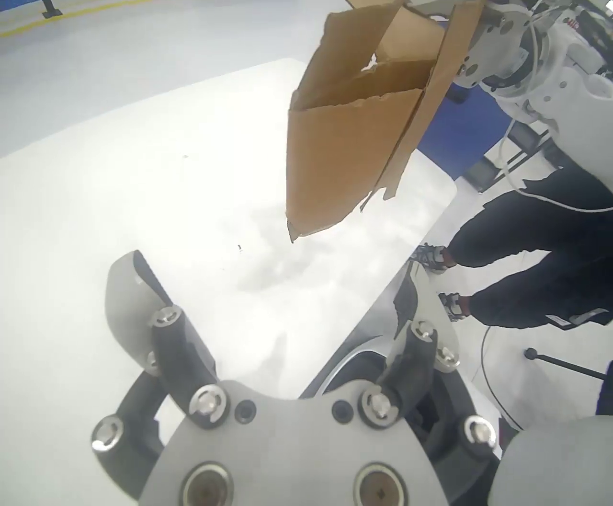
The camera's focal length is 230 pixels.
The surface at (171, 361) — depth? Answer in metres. I'd say 0.065 m.
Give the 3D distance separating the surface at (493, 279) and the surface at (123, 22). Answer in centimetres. It's about 350.5 cm.
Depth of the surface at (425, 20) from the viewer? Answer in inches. Roughly 5.8 in from the viewpoint.
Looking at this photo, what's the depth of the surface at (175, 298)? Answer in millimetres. It's 309 mm away.
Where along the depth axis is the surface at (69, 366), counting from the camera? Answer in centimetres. Estimated at 25.0 cm.
